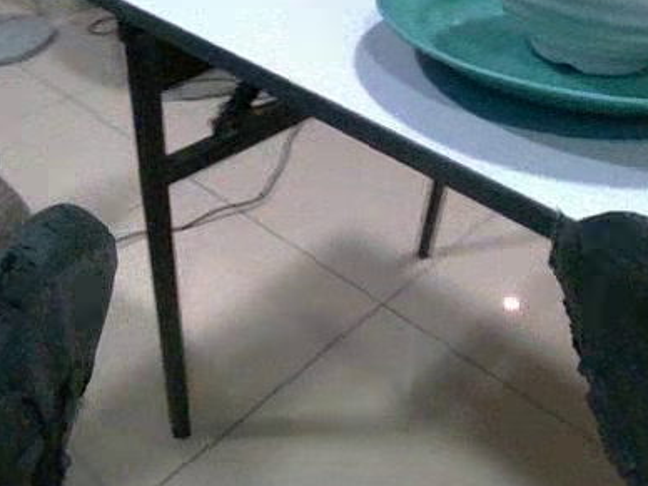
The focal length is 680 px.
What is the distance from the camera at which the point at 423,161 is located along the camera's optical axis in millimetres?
328

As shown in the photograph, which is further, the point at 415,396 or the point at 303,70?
the point at 415,396

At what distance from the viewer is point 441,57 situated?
0.336m

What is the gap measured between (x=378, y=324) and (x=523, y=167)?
795mm

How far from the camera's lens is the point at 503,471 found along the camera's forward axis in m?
0.920

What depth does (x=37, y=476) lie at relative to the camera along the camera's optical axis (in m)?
0.074

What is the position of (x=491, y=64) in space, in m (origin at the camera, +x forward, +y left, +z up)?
(0.370, -0.092, 0.098)

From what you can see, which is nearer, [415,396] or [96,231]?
[96,231]

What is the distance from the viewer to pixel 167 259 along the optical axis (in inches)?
29.78

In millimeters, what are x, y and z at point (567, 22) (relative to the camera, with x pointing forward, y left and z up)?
(321, -115, 105)

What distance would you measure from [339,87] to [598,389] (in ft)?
0.989

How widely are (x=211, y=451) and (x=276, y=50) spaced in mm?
672

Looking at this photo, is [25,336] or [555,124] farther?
[555,124]

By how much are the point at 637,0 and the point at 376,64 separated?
14.6 cm

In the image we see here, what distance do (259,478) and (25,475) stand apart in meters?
0.891

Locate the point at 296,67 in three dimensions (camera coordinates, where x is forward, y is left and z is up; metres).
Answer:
(0.395, 0.017, 0.104)

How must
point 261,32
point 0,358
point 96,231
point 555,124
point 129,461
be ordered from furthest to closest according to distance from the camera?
point 129,461, point 261,32, point 555,124, point 96,231, point 0,358

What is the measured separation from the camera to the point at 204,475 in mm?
916

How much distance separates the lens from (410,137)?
0.331 meters

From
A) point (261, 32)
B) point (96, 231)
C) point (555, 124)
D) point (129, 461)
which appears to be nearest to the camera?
point (96, 231)

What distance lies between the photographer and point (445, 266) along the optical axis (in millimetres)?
1185

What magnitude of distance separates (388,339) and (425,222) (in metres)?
0.224

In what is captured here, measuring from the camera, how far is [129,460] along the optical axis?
92.7 centimetres
